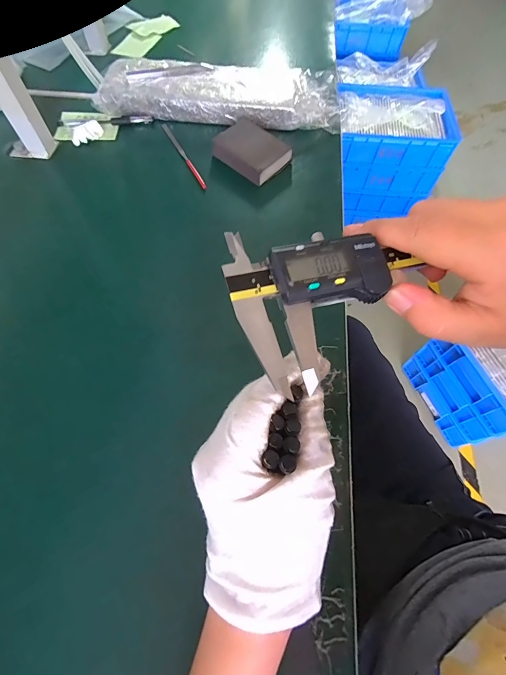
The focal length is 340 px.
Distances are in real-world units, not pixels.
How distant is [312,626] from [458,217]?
0.306 meters

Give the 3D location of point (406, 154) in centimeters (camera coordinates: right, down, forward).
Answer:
(48.2, -57.5, 106.4)

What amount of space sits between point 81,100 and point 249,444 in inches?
24.87

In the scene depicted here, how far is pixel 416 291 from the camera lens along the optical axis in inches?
6.70

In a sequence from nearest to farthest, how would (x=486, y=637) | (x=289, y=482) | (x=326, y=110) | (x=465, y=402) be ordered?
(x=289, y=482)
(x=486, y=637)
(x=326, y=110)
(x=465, y=402)

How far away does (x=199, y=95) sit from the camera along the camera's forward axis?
496 millimetres

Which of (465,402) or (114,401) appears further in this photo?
(465,402)

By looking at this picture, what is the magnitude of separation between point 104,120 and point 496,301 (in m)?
0.591

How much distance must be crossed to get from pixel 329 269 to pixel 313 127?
0.443 metres

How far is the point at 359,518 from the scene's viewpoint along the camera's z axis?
0.359 metres

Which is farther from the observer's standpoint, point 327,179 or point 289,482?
point 327,179

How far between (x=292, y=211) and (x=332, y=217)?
5.3 cm

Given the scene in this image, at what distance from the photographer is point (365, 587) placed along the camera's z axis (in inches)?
12.43

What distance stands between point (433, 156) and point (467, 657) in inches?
48.42

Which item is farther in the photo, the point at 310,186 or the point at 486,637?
the point at 310,186

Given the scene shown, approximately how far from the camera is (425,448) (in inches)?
19.32

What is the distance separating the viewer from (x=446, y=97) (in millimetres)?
1095

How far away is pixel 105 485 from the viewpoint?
0.552 metres

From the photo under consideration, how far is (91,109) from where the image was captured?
1.746 feet

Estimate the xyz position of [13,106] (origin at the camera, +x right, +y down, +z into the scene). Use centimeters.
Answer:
(-30.6, -29.5, 43.1)

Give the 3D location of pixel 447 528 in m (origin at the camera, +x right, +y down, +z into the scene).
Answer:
(0.199, 0.195, 0.345)

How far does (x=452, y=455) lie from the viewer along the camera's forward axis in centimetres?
100.4

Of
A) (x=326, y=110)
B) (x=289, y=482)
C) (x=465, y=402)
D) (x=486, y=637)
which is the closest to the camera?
(x=289, y=482)
